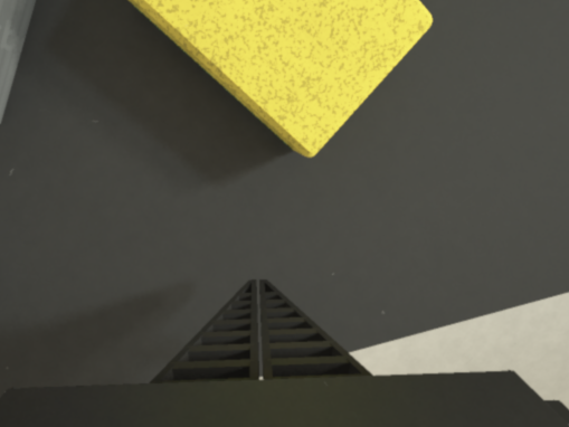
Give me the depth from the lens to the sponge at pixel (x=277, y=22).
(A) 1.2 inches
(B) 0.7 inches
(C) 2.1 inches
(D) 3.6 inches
D
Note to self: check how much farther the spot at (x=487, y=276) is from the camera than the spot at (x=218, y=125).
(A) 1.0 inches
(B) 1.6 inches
B
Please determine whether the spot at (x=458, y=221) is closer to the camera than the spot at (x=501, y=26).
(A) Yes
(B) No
B
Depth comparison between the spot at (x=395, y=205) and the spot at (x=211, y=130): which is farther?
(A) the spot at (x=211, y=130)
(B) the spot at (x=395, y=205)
B
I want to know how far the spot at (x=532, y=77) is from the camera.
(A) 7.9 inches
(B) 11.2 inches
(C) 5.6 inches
C
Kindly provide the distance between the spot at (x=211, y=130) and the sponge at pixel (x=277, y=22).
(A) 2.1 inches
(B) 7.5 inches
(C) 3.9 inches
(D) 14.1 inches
A
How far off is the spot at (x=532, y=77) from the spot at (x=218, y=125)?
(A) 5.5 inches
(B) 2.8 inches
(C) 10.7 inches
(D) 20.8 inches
A
